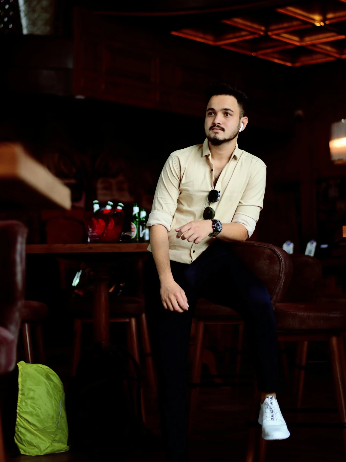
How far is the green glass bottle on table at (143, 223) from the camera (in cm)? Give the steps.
Opposite edges: (144, 209), (144, 242)
True span ≈ 19.7 cm
Span in the image = 242 - 209 = 33 px
Focal length ≈ 710 px
Distance = focal length * true span / span in the image = 710 * 19.7 / 33 = 423.8 cm
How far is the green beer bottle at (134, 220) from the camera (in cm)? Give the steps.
Opposite edges: (135, 203), (134, 241)
True span ≈ 22.1 cm
Span in the image = sqrt((135 - 134)^2 + (241 - 203)^2) = 38 px
Distance = focal length * true span / span in the image = 710 * 22.1 / 38 = 412.9 cm
